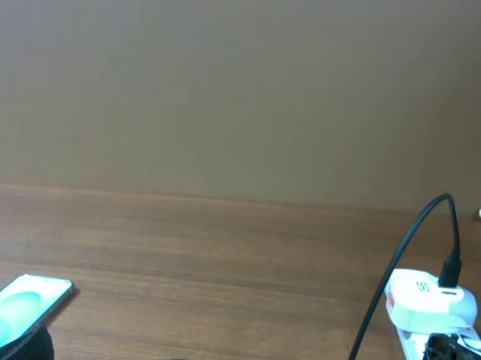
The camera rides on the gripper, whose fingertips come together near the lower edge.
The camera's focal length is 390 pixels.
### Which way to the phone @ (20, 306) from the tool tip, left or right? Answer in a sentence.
With the gripper as reference, the phone @ (20, 306) sits to the left.

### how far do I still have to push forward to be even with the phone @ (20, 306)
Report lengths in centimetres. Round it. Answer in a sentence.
The fingertips would come level with the phone @ (20, 306) after a forward move of 23 centimeters.

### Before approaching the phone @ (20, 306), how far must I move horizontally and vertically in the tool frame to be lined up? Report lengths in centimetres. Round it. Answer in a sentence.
The sideways and vertical offset from the gripper's axis to the phone @ (20, 306) is 22 centimeters left and 17 centimeters down.

